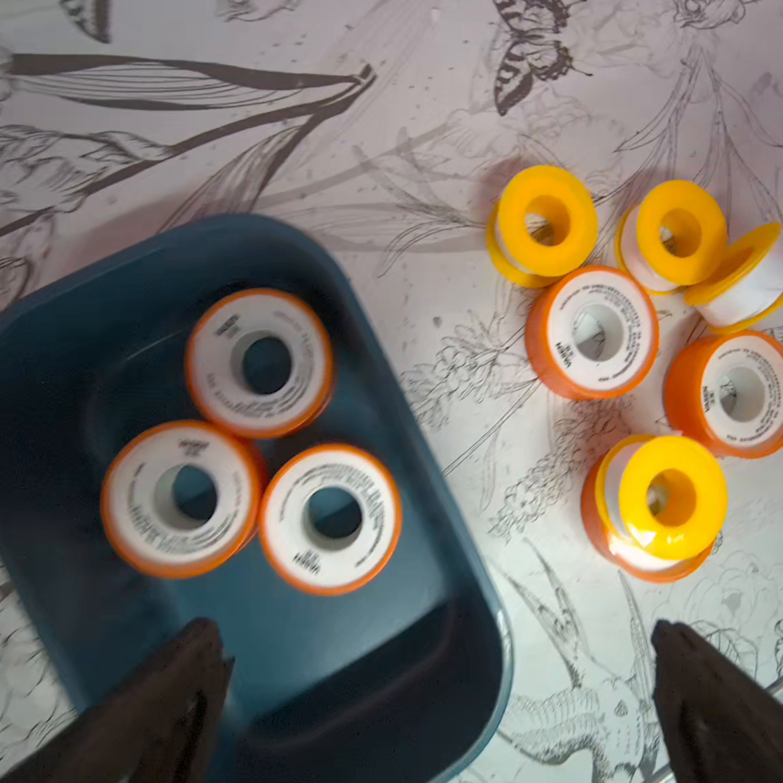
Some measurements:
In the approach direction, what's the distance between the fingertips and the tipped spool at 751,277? About 0.172 meters.
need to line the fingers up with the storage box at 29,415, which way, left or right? Left.
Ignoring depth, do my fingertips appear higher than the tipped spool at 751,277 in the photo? No.
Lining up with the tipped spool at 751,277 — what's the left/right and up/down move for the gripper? 0.162 meters right, 0.032 meters up.
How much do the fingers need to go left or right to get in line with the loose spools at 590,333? 0.091 meters right.
